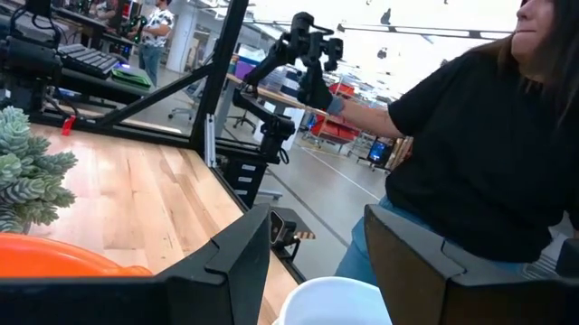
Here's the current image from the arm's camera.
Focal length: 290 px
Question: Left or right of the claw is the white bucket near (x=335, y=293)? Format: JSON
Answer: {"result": "right"}

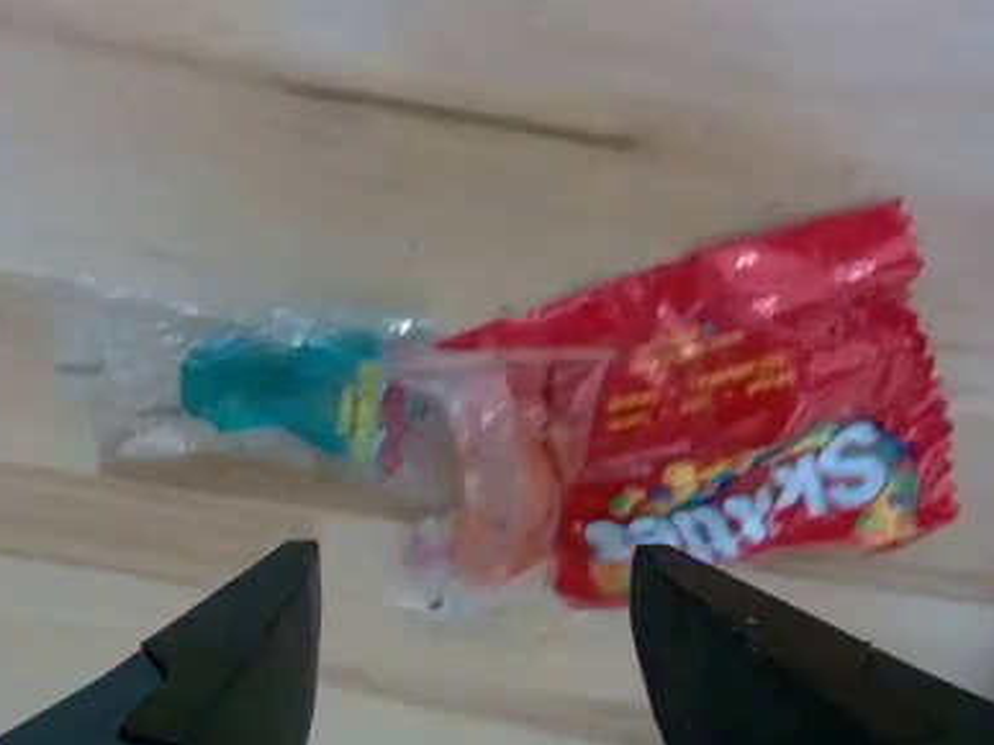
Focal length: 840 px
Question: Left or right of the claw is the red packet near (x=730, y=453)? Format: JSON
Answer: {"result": "right"}

